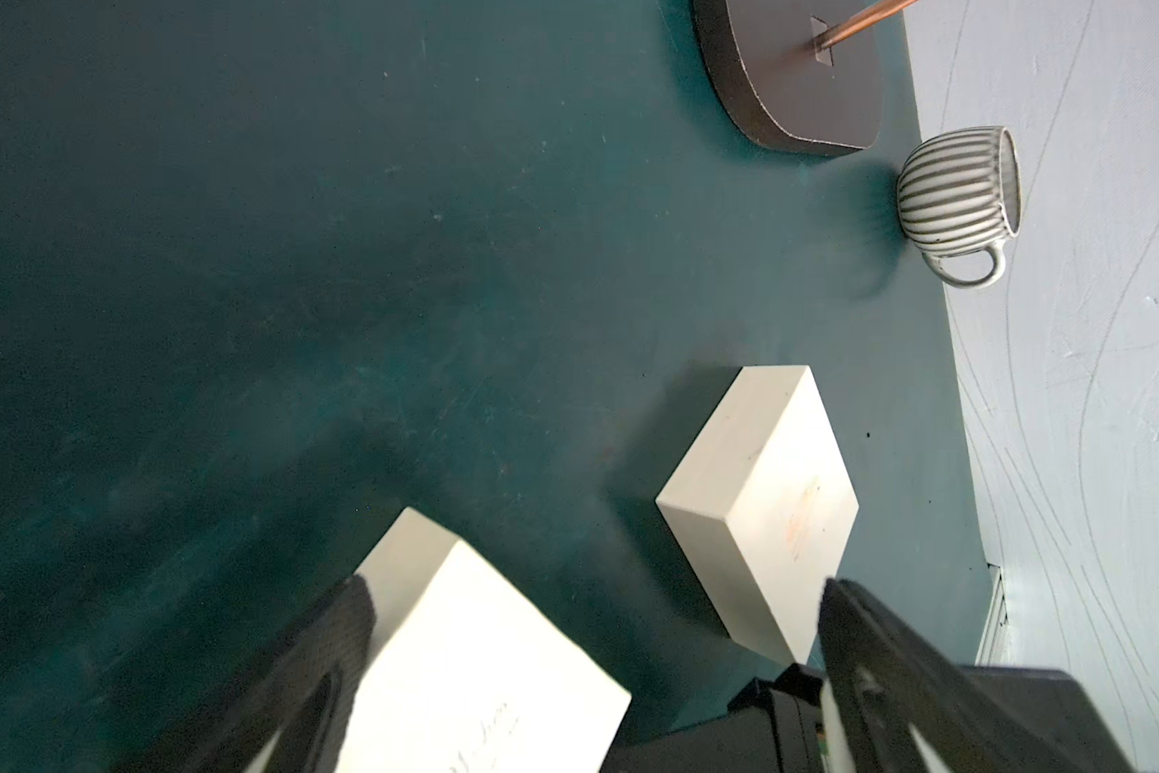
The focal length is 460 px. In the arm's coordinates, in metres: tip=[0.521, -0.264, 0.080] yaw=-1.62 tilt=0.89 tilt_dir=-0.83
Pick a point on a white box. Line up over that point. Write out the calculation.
White box: pixel (473, 661)
Spot straight below the gripper: (465, 543)
Gap right in the image ≈ -0.014 m
Gap up in the image ≈ -0.015 m
Image right, in the arm's axes = (cos(yaw), sin(yaw)) = (cos(-1.62), sin(-1.62)) = (-0.049, -0.999)
Image up, in the arm's axes = (-sin(yaw), cos(yaw)) = (0.999, -0.049)
Move = gap right × image right + gap up × image up = -0.014 × (-0.049, -0.999) + (-0.015) × (0.999, -0.049) = (-0.014, 0.015) m
New position = tip + move = (0.521, -0.264) + (-0.014, 0.015) = (0.507, -0.249) m
Distance to move = √((-0.014)² + 0.015²) = 0.021 m
Lined up before the move (within 0.02 m)? 0.021 ≥ 0.02, so no
